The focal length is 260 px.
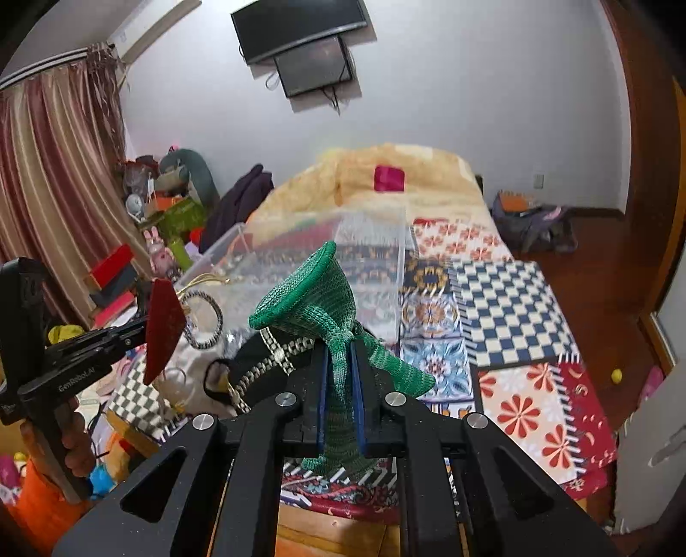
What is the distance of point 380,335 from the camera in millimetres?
245

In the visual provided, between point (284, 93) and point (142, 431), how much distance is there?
1580 mm

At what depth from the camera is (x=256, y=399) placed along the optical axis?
158 mm

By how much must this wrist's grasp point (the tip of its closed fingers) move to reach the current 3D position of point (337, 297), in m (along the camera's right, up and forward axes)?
(0.000, 0.030, -0.009)

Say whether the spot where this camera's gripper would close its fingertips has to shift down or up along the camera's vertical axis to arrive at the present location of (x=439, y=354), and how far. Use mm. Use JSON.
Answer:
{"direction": "down", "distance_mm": 28}

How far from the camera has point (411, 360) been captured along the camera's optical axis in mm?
227

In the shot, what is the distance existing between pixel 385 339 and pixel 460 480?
196 millimetres

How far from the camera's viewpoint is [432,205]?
607mm

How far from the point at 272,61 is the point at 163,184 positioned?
3.754ft

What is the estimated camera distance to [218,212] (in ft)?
3.03

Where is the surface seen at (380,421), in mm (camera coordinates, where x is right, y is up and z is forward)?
(12, -38, 66)

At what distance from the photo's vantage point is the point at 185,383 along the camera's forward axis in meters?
0.22

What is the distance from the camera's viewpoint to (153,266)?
3.533ft

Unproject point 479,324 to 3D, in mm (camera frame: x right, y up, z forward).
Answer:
(148, -41, 241)

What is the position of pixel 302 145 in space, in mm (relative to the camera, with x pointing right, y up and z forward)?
(-197, 843, 1454)

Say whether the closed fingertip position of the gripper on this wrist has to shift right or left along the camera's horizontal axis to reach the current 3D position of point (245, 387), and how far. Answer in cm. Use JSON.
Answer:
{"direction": "left", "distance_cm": 6.2}

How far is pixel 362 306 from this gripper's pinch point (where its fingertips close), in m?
0.10

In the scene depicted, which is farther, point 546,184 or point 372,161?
point 546,184

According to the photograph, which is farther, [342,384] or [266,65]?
[266,65]

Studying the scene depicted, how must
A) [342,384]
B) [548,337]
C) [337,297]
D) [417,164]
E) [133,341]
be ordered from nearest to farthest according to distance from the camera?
[342,384], [337,297], [133,341], [548,337], [417,164]

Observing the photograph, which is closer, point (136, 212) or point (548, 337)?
point (548, 337)

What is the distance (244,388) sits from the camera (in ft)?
0.54

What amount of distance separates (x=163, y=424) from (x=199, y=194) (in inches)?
69.14

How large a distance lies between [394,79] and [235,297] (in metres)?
1.45

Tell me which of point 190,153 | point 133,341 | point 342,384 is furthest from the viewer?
point 190,153

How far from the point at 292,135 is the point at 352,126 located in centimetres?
36.8

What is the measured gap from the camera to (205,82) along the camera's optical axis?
1.22 m
